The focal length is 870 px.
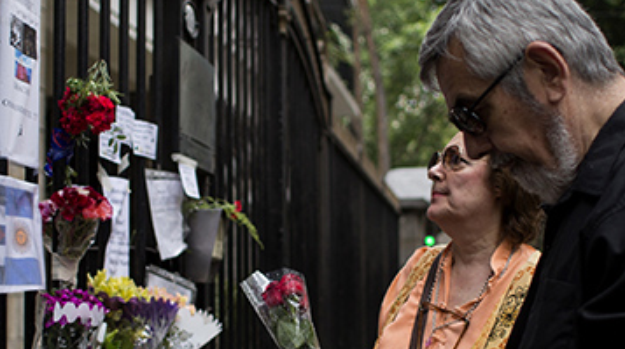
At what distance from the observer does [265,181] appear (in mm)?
4817

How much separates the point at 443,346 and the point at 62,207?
1.25 m

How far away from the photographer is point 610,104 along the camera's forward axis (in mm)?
1805

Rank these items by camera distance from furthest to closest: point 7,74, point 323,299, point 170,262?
1. point 323,299
2. point 170,262
3. point 7,74

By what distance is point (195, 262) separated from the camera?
142 inches

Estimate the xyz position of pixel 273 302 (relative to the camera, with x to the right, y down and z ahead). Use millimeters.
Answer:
(-121, 403, 2722)

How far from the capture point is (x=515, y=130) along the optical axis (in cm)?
183

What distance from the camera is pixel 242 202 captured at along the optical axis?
448 cm

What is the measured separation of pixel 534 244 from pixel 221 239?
1289 millimetres

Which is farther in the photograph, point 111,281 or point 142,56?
point 142,56

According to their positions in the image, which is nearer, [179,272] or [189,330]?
[189,330]

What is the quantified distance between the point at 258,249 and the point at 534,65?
3.08 metres

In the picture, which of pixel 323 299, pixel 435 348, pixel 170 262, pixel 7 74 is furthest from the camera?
pixel 323 299

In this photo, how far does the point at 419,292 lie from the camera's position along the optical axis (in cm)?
299

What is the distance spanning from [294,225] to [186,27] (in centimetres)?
184

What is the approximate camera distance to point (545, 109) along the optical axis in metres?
1.78

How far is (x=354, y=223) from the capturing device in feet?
25.9

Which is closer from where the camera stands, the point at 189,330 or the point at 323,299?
the point at 189,330

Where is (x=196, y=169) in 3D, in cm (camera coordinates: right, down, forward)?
(-50, -2, 379)

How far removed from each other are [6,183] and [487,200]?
1.59 meters

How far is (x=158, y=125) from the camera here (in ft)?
11.4

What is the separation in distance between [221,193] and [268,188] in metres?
0.63

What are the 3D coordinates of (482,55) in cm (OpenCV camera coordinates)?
(35, -24, 181)
